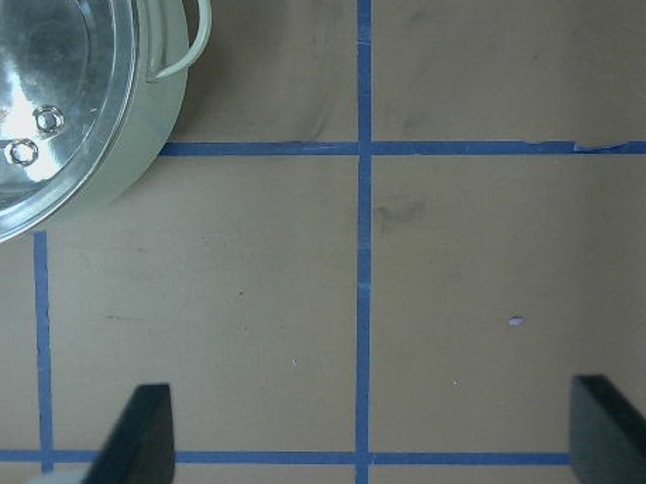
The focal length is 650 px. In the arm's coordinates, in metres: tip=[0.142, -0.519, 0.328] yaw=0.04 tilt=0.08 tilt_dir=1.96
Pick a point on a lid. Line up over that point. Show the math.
Lid: at (2, 50)
Going straight down, the gripper lands at: (347, 221)
Gap right in the picture ≈ -0.213 m
Gap up in the picture ≈ 0.121 m
Picture right, in the arm's axes = (cos(yaw), sin(yaw)) = (cos(0.04), sin(0.04)) = (0.999, 0.040)
Picture up, in the arm's axes = (-sin(yaw), cos(yaw)) = (-0.040, 0.999)
Move = gap right × picture right + gap up × picture up = -0.213 × (0.999, 0.040) + 0.121 × (-0.040, 0.999) = (-0.218, 0.112) m
New position = tip + move = (0.142, -0.519) + (-0.218, 0.112) = (-0.076, -0.407) m
Distance to move = √((-0.218)² + 0.112²) = 0.245 m
Lined up before the move (within 0.02 m)? 0.245 ≥ 0.02, so no
